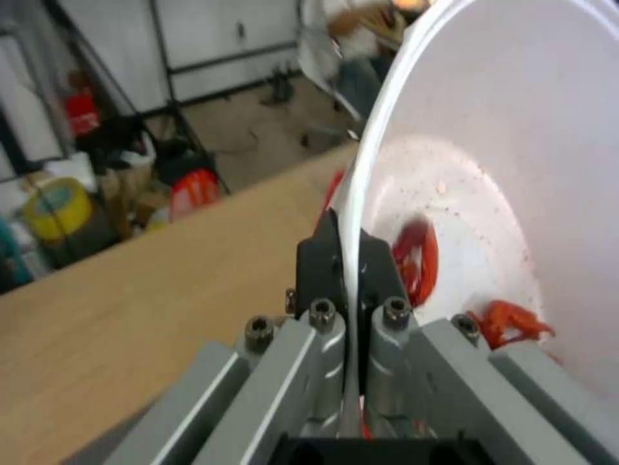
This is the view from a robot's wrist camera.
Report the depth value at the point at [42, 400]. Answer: Approximately 394 mm
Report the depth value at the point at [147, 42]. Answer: Approximately 2493 mm
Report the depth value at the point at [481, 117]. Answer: Approximately 213 mm
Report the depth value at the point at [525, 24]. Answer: Approximately 176 mm
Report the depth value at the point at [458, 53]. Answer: Approximately 180 mm
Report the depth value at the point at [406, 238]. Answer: Approximately 208 mm
